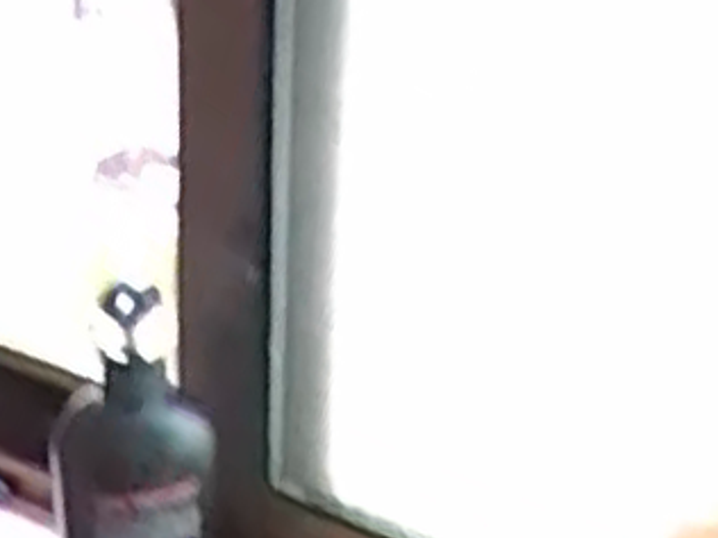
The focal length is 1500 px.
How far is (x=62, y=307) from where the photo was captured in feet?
3.179

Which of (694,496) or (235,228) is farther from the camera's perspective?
(235,228)

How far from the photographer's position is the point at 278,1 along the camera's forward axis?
73.2 cm

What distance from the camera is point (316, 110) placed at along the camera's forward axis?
0.729 meters

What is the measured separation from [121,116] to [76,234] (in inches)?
4.31

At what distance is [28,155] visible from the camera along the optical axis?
94.9cm

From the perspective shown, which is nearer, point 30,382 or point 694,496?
point 694,496

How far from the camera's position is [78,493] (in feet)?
2.582

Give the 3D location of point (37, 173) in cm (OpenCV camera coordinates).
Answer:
(-20.2, -6.0, 95.1)

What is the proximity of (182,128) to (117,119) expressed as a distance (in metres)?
0.091

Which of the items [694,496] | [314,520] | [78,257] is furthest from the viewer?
[78,257]

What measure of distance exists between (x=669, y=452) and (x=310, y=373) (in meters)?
0.229

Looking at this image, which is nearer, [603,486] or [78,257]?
[603,486]

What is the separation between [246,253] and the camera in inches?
32.29

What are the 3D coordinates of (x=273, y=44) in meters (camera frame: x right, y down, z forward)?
(-0.042, -0.110, 0.742)

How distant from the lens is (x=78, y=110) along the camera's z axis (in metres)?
0.902

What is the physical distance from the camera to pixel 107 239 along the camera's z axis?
3.066ft

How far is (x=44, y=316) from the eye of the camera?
3.216 feet

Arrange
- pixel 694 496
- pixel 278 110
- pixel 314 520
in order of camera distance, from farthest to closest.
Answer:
pixel 314 520 > pixel 278 110 > pixel 694 496

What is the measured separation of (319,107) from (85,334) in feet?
1.015

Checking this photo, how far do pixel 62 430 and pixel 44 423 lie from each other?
19.6cm

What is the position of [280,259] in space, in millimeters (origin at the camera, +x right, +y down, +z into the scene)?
(-42, -5, 798)

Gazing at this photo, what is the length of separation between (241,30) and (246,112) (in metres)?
0.045
